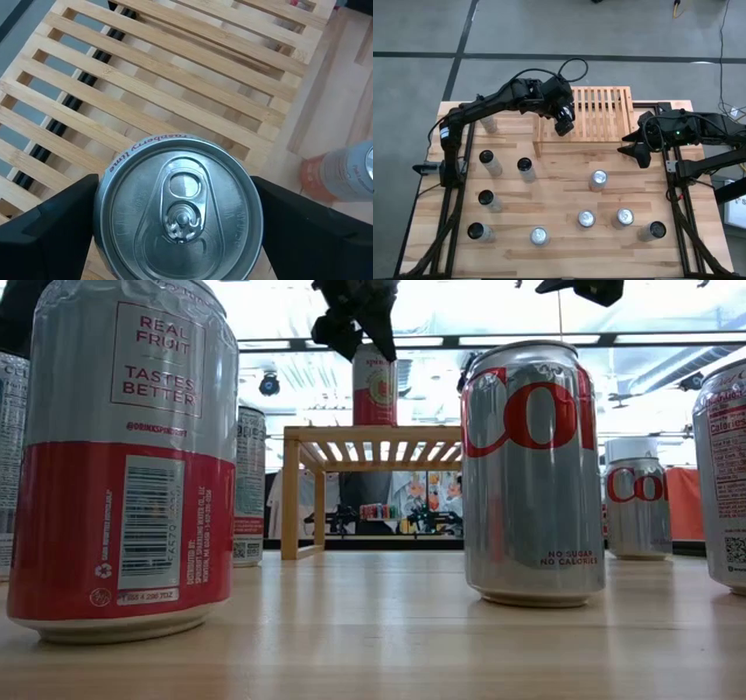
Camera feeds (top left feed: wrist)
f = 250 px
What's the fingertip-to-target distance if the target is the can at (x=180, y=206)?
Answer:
Looks like 0.9 in.
